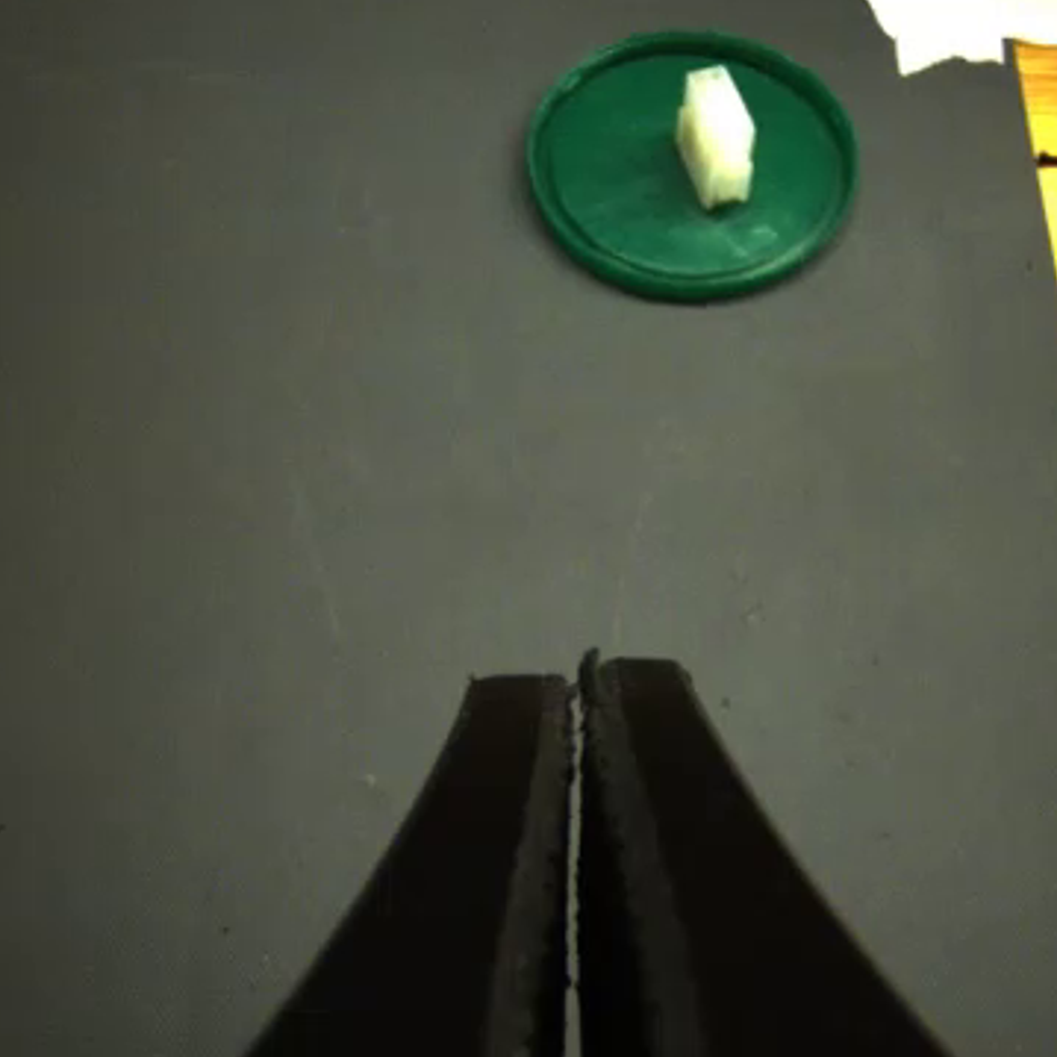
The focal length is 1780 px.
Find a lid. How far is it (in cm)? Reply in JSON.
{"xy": [610, 166], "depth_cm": 40.0}
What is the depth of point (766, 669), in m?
0.35
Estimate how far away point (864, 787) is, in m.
0.34
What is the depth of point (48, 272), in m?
0.38
